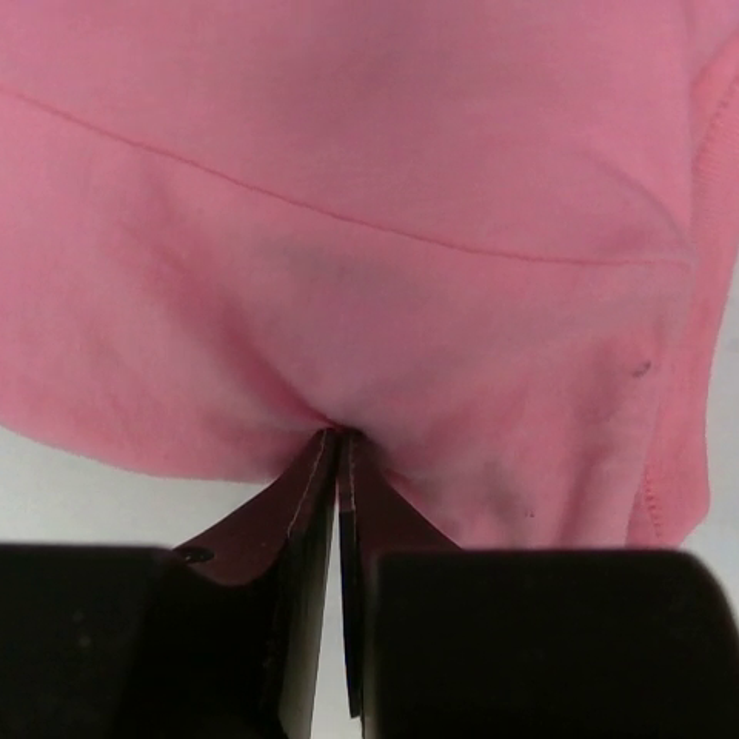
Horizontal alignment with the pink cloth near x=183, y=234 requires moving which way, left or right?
left
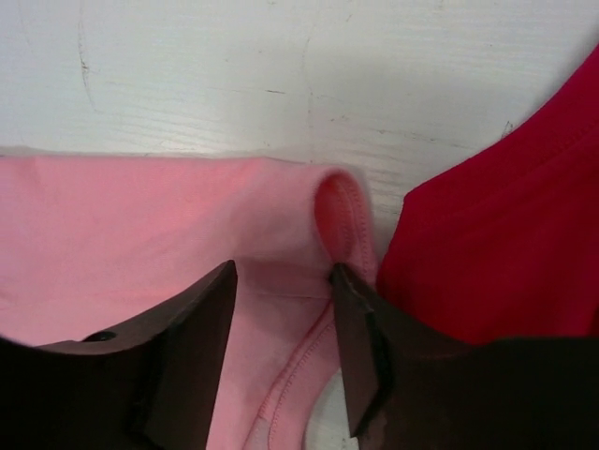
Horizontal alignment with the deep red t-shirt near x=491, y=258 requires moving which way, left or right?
right
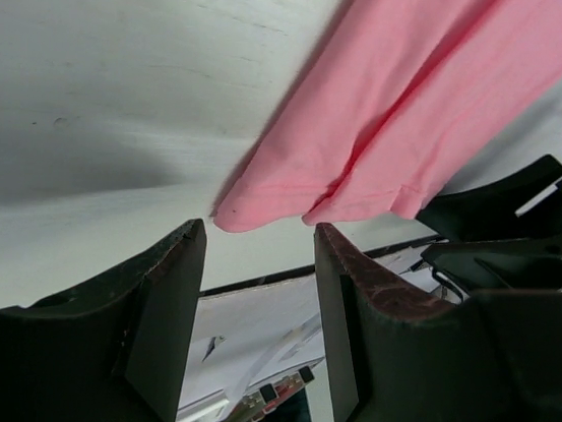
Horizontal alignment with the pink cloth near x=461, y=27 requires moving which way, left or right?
right
